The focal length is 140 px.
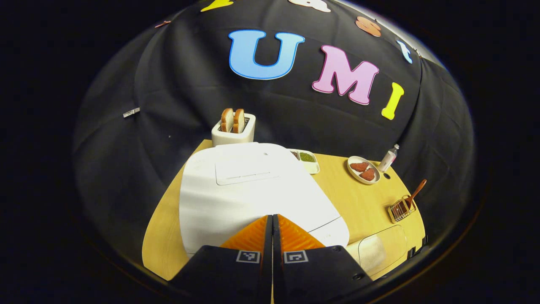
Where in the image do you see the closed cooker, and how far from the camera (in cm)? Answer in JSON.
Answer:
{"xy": [253, 189], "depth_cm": 19.6}

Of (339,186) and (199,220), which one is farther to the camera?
(339,186)

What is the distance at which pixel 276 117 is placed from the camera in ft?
1.91

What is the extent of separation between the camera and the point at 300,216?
0.16 meters

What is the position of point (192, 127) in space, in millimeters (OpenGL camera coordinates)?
(-391, 155, -580)

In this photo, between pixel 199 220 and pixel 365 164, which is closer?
pixel 199 220

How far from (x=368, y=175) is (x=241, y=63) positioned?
80.2 cm

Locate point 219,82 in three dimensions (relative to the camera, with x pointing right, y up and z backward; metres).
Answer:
(-0.216, 0.342, -0.458)

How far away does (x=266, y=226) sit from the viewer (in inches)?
4.68

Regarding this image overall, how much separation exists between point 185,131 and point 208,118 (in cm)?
15.7

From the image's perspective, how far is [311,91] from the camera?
50.5cm

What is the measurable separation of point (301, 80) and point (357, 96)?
0.984ft

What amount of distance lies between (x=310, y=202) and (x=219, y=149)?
0.21m

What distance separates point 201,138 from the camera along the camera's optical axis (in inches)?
24.59

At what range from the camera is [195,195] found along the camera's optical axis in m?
0.17

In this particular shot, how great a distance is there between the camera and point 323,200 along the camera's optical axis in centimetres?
19.0

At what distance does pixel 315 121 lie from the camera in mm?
602
